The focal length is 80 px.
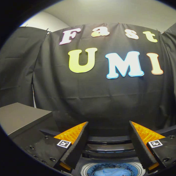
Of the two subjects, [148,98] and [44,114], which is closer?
[44,114]

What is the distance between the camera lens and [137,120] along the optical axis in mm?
624

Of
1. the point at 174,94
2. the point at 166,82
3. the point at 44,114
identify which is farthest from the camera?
the point at 166,82

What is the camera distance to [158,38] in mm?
594

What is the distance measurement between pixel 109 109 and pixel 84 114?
0.252 m

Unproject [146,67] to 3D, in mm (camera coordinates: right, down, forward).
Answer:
(537, -236, 614)

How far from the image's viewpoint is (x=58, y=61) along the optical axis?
2.741ft

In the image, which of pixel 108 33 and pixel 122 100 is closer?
pixel 122 100

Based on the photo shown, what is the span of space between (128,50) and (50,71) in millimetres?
862

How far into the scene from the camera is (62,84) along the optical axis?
2.706 feet

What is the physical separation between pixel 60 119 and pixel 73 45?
3.165 feet

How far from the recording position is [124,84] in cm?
66.2

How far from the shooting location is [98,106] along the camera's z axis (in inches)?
28.59

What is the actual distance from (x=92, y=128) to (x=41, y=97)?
685 mm

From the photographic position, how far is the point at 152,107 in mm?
593

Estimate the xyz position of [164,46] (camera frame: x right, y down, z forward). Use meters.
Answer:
(0.900, -0.647, 0.552)

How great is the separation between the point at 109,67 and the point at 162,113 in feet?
2.715

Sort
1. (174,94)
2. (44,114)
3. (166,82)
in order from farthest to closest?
1. (166,82)
2. (174,94)
3. (44,114)

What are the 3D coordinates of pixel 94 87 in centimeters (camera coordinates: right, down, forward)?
(6.1, -0.3, 74.8)

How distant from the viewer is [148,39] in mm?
633

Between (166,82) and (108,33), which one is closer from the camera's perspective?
(166,82)

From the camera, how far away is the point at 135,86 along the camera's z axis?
0.632m

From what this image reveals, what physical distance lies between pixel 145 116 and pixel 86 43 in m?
1.108
